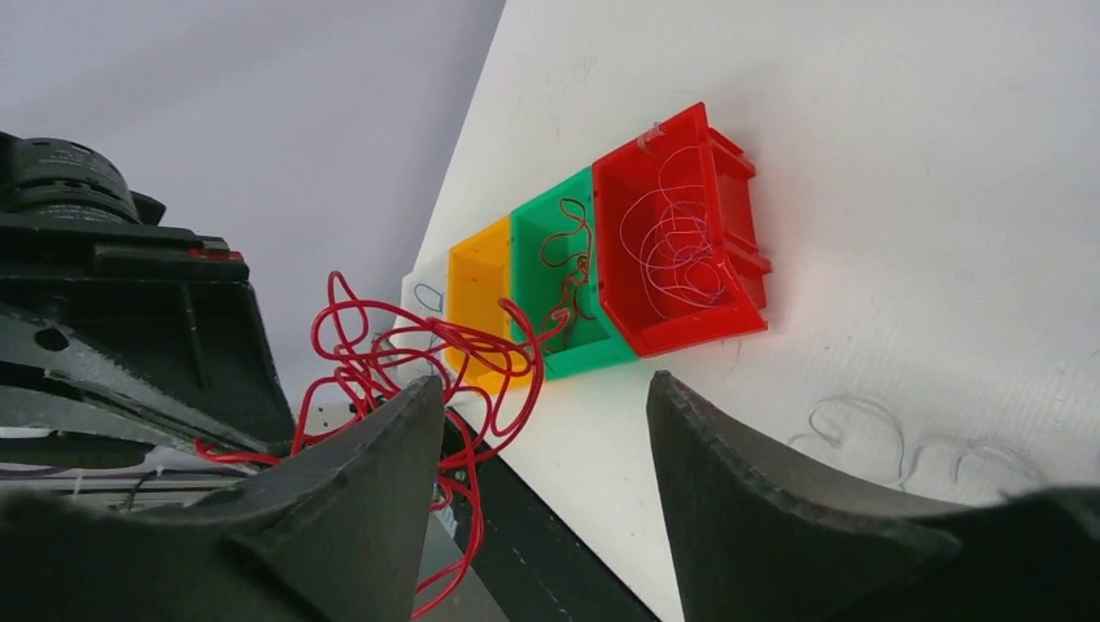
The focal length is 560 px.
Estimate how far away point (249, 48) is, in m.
0.749
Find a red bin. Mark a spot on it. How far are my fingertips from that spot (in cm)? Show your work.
Where the fingertips would meet: pixel (546, 383), depth ≈ 14.9 cm
Red bin: pixel (681, 266), depth ≈ 50.3 cm
Ahead = object depth - fingertip depth = 50.3 - 14.9 = 35.4 cm
Right of the fingertips ≈ 11.9 cm
Down from the fingertips ≈ -6.2 cm
Distance = √(ahead² + right² + down²) = √(35.4² + 11.9² + (-6.2)²) = 37.9 cm
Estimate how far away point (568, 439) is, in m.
0.586
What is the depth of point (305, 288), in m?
0.900
